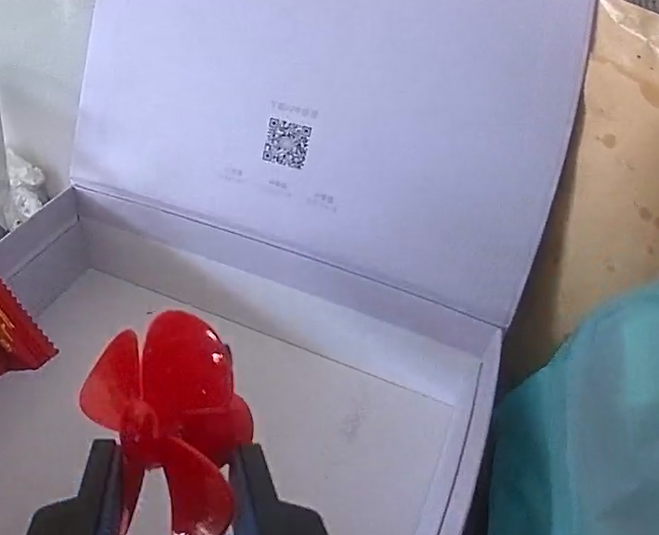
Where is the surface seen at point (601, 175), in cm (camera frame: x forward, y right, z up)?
(20.8, 11.0, 3.7)

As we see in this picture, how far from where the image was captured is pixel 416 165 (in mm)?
228

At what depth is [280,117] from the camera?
23.7 cm

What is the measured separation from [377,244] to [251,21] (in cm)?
10.9

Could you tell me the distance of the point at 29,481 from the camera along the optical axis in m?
0.200

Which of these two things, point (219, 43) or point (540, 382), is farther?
point (219, 43)

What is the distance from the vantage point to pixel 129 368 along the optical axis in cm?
11.8

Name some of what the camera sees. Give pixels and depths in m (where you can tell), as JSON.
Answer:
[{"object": "red plastic propeller", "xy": [177, 409], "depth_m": 0.114}, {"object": "box", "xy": [455, 400]}]

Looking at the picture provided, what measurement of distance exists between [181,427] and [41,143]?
0.261 m

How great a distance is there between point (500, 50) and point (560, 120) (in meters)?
0.035

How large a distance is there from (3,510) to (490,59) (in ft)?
0.875

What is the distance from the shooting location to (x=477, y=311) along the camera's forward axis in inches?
9.30

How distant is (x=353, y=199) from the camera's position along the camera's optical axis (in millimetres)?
238

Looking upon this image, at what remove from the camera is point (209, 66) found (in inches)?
9.44

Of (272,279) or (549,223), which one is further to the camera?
(272,279)

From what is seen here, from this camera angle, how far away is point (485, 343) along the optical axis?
0.786ft

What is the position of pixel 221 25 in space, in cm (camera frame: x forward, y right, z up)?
(23.4, -4.3, 10.8)

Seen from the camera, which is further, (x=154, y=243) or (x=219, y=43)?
(x=154, y=243)
